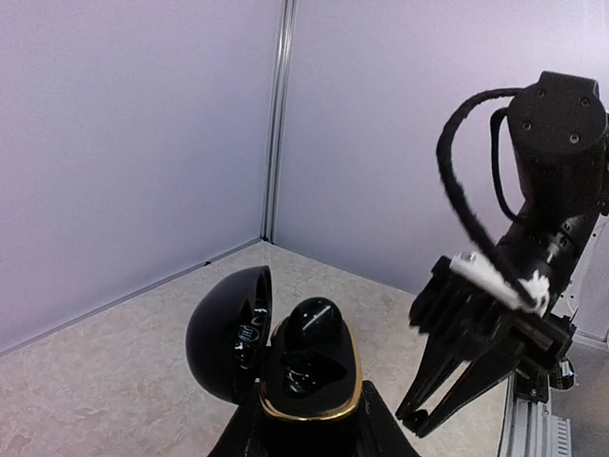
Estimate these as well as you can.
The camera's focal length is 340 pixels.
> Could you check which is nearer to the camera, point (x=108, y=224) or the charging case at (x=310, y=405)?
The charging case at (x=310, y=405) is closest.
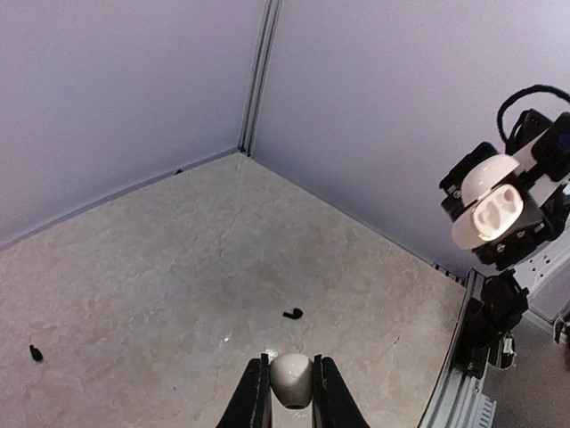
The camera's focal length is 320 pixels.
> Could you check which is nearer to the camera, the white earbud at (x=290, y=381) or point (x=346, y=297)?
The white earbud at (x=290, y=381) is closest.
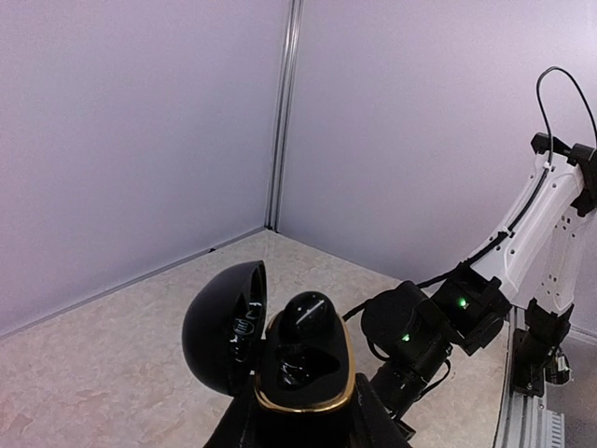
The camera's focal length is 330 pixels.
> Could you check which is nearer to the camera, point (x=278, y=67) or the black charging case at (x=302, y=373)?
The black charging case at (x=302, y=373) is closest.
